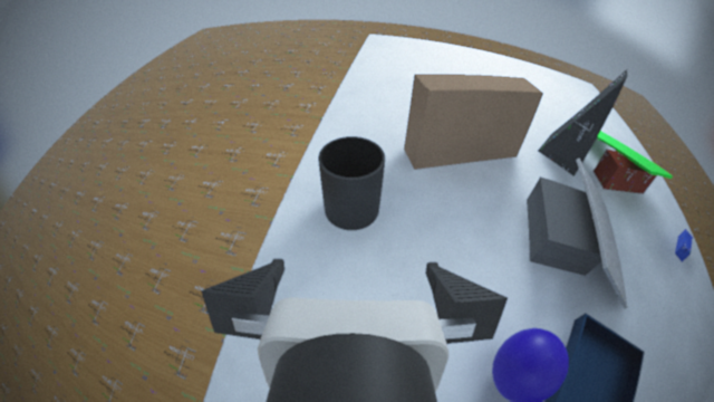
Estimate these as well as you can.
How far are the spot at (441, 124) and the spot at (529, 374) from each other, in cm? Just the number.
27.7
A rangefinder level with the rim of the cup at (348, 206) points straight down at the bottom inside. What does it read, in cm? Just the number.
7.5
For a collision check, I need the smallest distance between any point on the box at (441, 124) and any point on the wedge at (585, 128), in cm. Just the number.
5.6
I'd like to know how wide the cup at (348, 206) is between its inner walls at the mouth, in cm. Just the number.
6.0
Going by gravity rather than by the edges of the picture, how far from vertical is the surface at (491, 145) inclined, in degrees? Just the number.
0
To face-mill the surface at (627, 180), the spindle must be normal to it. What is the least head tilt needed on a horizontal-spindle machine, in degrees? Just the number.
0
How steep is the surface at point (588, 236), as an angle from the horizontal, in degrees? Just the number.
0
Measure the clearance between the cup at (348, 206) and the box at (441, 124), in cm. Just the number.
7.3
